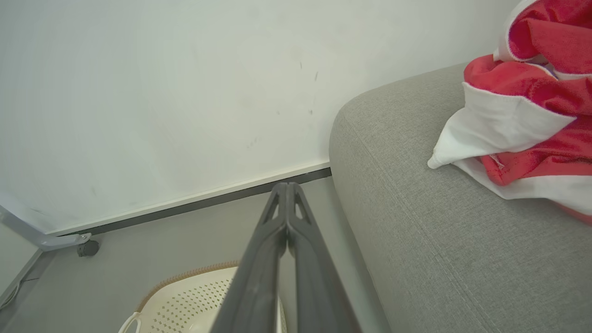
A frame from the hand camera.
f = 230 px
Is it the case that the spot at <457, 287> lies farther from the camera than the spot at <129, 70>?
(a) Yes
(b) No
(b)
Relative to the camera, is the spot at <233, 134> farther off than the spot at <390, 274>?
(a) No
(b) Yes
(b)
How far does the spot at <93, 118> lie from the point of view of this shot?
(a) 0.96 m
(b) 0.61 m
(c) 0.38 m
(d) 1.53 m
(b)
